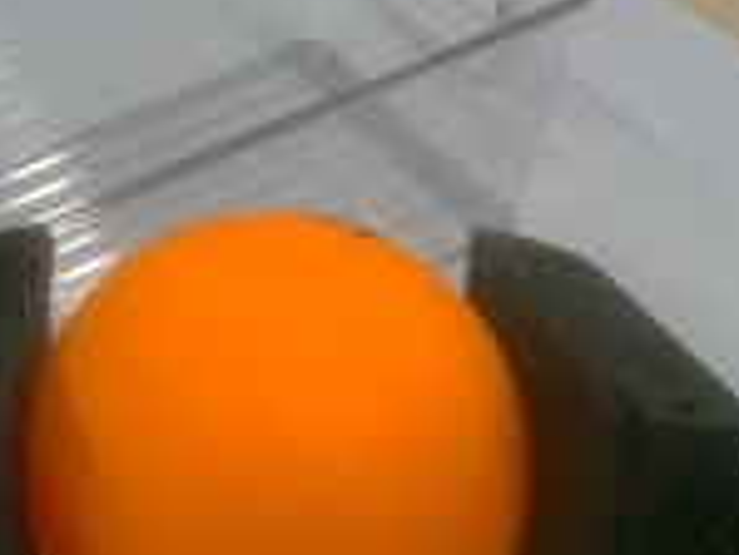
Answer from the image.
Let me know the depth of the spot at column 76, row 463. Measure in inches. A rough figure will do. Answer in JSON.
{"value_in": 3}

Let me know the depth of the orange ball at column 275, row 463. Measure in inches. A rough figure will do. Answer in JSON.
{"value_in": 3}

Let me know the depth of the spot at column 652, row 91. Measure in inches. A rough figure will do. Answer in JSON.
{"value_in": 13}

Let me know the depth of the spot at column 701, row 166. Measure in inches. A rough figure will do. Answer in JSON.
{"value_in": 13}

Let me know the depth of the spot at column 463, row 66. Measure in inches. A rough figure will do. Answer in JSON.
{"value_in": 9}

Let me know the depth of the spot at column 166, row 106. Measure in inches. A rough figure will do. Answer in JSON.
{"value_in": 12}

